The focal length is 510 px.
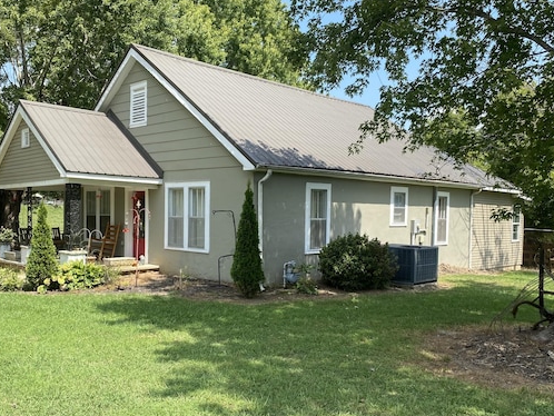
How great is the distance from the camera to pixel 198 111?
38.9 ft

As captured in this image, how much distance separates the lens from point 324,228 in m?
12.9

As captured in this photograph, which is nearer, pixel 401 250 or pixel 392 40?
pixel 392 40

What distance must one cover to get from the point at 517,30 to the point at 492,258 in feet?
47.1

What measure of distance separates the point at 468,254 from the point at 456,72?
1265 centimetres

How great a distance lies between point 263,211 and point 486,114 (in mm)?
5196

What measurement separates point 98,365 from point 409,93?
5667 mm

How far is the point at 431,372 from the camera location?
19.0 ft

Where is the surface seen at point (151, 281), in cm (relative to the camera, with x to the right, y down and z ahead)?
(-304, 180, 1214)

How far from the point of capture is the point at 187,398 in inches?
184

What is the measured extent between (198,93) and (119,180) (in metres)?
2.98

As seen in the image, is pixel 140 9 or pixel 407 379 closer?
pixel 407 379

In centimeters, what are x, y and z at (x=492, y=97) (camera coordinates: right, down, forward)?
(313, -161, 757)

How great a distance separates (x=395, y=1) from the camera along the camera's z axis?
283 inches

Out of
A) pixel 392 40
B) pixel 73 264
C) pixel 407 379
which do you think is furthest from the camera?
pixel 73 264

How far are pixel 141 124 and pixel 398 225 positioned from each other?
801 cm

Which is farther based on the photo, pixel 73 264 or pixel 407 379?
pixel 73 264

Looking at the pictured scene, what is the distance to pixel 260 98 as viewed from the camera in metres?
15.3

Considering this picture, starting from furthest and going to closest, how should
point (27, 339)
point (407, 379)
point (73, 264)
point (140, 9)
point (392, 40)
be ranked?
1. point (140, 9)
2. point (73, 264)
3. point (392, 40)
4. point (27, 339)
5. point (407, 379)

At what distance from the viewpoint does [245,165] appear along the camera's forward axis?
10706 millimetres

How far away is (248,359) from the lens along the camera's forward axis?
236 inches

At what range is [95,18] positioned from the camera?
1962 centimetres

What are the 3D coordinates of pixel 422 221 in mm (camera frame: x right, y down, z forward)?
(4587, 446, 16245)
